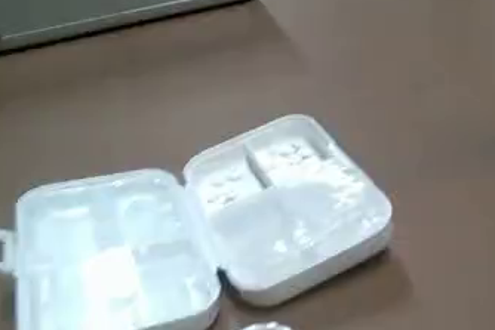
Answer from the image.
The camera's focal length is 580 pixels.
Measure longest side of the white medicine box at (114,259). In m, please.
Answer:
0.152 meters
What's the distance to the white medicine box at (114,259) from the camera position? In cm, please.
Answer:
24.9 centimeters
